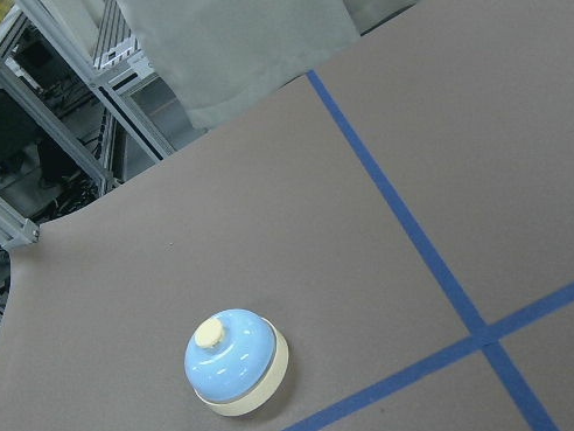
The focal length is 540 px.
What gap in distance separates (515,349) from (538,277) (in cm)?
4.6

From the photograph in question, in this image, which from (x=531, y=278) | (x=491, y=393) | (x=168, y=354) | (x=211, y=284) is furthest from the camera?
(x=211, y=284)

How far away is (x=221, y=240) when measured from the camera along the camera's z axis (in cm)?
48.1

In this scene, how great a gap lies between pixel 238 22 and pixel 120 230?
0.685 meters

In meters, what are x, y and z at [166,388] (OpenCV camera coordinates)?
(-0.087, 0.125, 0.390)

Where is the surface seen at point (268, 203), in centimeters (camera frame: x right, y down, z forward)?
(-1.6, -1.0, 48.2)

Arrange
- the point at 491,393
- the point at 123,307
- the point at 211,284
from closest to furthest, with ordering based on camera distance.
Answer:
the point at 491,393 < the point at 211,284 < the point at 123,307

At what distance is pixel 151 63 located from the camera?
1132 mm

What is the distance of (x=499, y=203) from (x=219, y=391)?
0.697 ft

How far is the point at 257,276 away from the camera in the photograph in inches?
16.70

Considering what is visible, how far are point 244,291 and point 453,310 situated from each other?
0.546ft

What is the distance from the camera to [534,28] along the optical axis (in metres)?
0.458

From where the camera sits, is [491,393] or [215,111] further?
[215,111]

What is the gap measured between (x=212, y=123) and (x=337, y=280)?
2.951 feet

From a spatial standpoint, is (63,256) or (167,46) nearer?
(63,256)

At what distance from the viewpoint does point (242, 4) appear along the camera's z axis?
110.1 cm

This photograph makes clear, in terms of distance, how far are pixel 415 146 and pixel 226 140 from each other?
9.54 inches

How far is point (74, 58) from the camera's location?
1122 millimetres

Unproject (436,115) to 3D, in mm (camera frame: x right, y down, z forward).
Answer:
(123, -83, 446)

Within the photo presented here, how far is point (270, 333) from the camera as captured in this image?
1.129 feet

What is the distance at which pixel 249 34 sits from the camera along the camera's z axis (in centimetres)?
114.2

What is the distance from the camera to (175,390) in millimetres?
384

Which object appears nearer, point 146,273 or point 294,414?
point 294,414
